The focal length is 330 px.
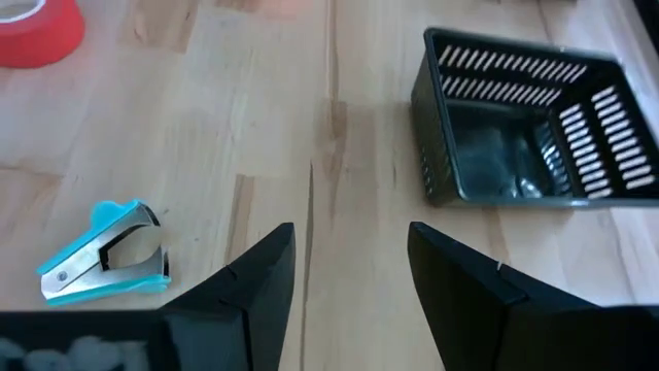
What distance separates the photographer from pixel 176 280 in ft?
0.554

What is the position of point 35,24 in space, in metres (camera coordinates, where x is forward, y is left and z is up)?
(0.178, 0.156, 0.085)

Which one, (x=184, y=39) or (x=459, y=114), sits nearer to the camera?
(x=184, y=39)

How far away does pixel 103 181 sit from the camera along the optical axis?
0.583 feet

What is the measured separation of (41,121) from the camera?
182 millimetres

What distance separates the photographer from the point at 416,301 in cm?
19.4

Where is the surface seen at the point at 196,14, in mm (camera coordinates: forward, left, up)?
(233, 92, 118)

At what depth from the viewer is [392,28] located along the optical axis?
273 mm

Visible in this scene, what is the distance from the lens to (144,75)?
0.207 metres

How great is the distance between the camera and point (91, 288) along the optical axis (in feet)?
0.487

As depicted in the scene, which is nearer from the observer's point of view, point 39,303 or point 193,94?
point 39,303

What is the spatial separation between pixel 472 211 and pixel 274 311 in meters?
0.183

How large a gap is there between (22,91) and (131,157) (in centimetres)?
7.1

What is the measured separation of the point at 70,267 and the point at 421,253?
0.154m

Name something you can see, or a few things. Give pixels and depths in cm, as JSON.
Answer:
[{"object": "teal staple remover", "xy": [104, 257], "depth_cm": 15.7}]

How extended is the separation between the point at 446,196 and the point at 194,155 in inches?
5.77

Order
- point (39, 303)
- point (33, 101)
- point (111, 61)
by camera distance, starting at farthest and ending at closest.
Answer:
point (111, 61) > point (33, 101) > point (39, 303)

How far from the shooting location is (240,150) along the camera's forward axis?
0.665 ft
